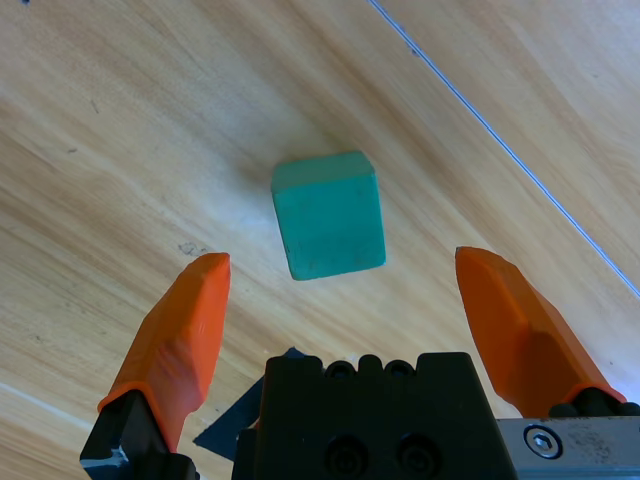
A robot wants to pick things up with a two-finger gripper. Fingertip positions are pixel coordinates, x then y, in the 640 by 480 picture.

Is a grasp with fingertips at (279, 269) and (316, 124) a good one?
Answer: Yes

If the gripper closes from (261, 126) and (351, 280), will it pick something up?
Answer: Yes

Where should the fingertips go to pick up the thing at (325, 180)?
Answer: [[260, 216], [395, 192]]

